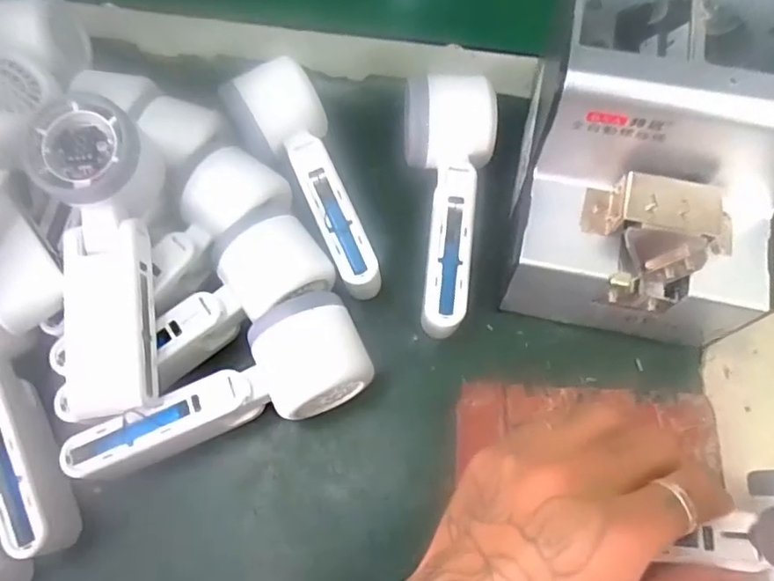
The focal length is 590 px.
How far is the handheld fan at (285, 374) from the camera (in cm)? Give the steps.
Opposite edges: (67, 474), (357, 328)
Real size ≈ 17.9 cm
Apparent size = √((357 − 67)² + (474 − 328)²) = 325 px
Distance from the camera = focal length × real size ÷ apparent size = 590 × 17.9 ÷ 325 = 32.5 cm
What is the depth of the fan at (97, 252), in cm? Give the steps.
Opposite edges: (79, 93), (138, 408)
Real size ≈ 17.5 cm
Apparent size = √((138 − 79)² + (408 − 93)²) = 320 px
Distance from the camera = focal length × real size ÷ apparent size = 590 × 17.5 ÷ 320 = 32.3 cm
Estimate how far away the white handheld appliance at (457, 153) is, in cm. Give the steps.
Opposite edges: (450, 74), (450, 335)
Real size ≈ 16.0 cm
Apparent size = 335 − 74 = 261 px
Distance from the camera = focal length × real size ÷ apparent size = 590 × 16.0 ÷ 261 = 36.2 cm
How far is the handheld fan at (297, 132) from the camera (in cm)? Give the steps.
Opposite edges: (252, 68), (376, 296)
Real size ≈ 16.3 cm
Apparent size = √((376 − 252)² + (296 − 68)²) = 260 px
Distance from the camera = focal length × real size ÷ apparent size = 590 × 16.3 ÷ 260 = 37.0 cm
